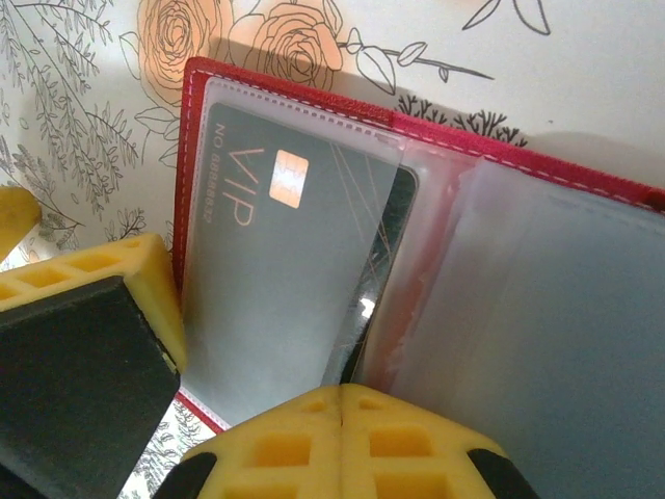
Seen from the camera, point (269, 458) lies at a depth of 0.07 m.
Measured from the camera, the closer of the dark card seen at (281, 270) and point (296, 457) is point (296, 457).
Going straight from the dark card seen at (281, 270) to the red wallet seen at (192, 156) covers 0.04 m.
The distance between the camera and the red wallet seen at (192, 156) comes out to 0.11 m.
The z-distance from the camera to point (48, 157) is 0.16 m.
